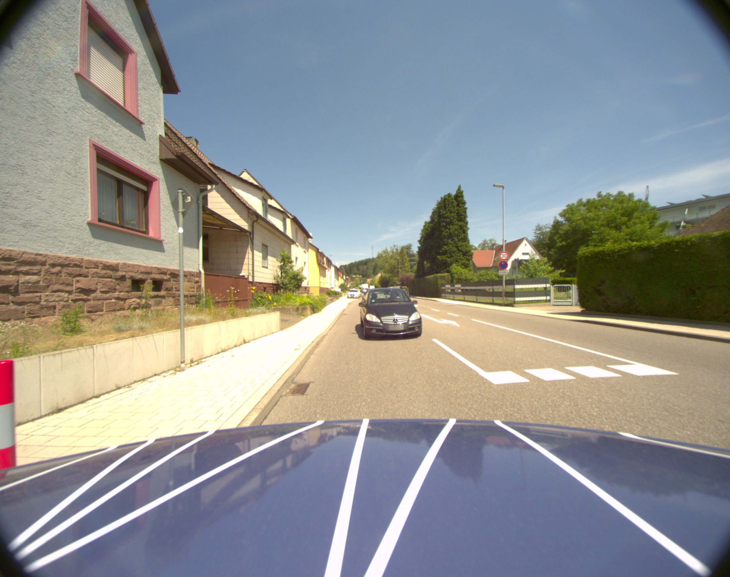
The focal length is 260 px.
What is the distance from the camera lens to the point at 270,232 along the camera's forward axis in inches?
635

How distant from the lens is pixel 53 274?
15.2 feet

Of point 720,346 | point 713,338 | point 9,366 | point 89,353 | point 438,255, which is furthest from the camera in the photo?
point 438,255

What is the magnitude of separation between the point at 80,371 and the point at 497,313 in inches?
613

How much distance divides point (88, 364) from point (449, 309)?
55.9 ft

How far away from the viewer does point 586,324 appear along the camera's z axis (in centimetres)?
925

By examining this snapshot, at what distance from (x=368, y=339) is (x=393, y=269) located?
68.8m

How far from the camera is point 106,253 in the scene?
564 centimetres

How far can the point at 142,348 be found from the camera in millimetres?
3929

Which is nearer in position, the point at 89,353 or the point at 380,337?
the point at 89,353

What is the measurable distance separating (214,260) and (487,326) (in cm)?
1299

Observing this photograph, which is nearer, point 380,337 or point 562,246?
point 380,337

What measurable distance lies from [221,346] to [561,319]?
12.8m

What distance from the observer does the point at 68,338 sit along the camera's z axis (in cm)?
377

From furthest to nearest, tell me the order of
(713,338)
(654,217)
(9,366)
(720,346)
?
(654,217), (713,338), (720,346), (9,366)

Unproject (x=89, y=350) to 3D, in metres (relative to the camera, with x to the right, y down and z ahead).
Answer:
(-3.98, 0.84, 3.68)

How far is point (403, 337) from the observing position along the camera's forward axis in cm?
847

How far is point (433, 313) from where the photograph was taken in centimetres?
1564

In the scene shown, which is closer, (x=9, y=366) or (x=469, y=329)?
(x=9, y=366)

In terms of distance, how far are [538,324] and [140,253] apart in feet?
43.9

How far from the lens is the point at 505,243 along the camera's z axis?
1884 inches

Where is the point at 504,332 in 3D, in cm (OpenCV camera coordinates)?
(474, 140, 877)

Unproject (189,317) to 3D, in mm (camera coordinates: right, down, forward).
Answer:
(-4776, 696, 6941)
